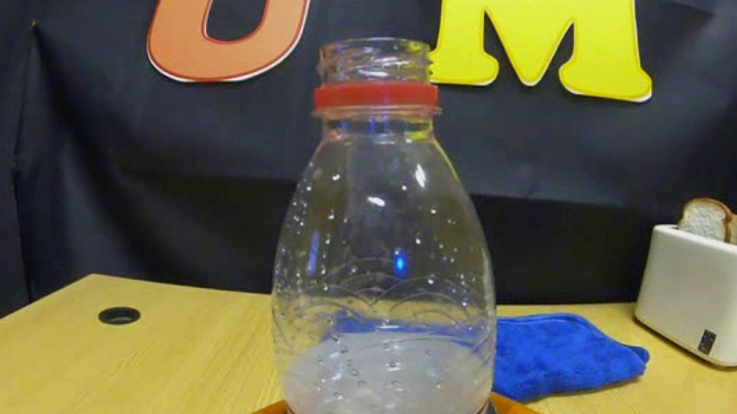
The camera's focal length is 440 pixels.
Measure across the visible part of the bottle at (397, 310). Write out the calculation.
Physical size ≈ 5.1 cm
Edge pixels: (273, 310), (494, 310)
Size in pixels = 494 - 273 = 221 px
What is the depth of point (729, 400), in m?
0.29
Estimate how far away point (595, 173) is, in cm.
53.5
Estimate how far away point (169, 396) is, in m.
0.30
